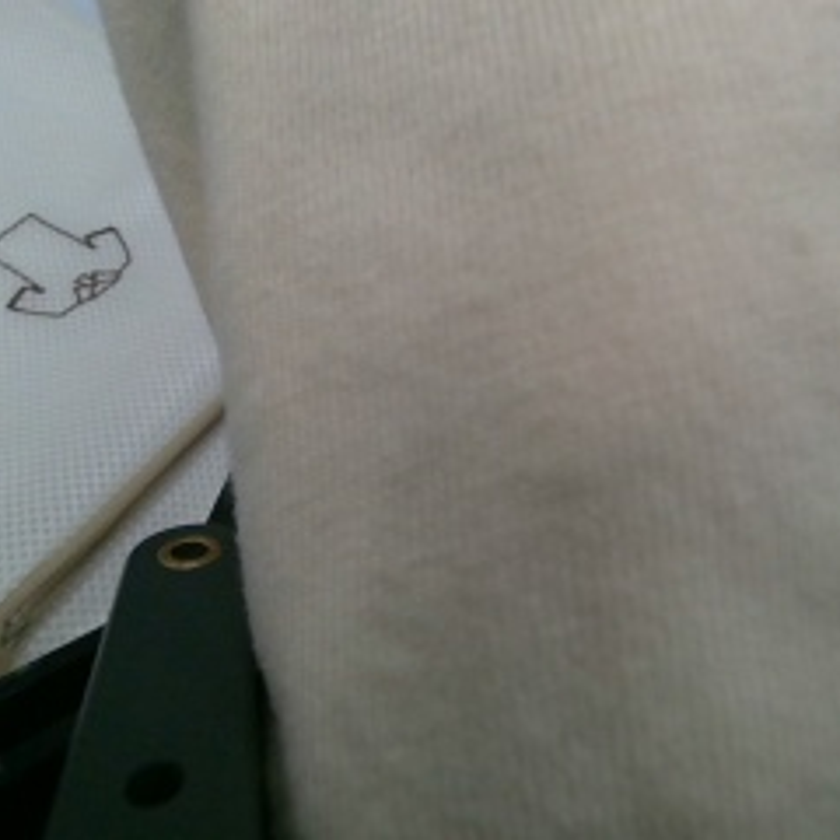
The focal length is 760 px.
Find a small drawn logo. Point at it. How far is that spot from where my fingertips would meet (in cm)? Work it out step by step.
Where the fingertips would meet: at (467, 470), depth ≈ 11.4 cm
Small drawn logo: at (57, 267), depth ≈ 33.7 cm
Ahead = object depth - fingertip depth = 33.7 - 11.4 = 22.3 cm
Right of the fingertips ≈ -16.3 cm
Down from the fingertips ≈ -7.6 cm
Straight-line distance = √(ahead² + right² + down²) = √(22.3² + (-16.3)² + (-7.6)²) = 28.6 cm
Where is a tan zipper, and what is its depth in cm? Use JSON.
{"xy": [96, 526], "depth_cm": 26.6}
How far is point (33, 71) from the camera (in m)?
0.41
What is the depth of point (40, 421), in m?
0.29
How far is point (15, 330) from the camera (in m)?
0.32
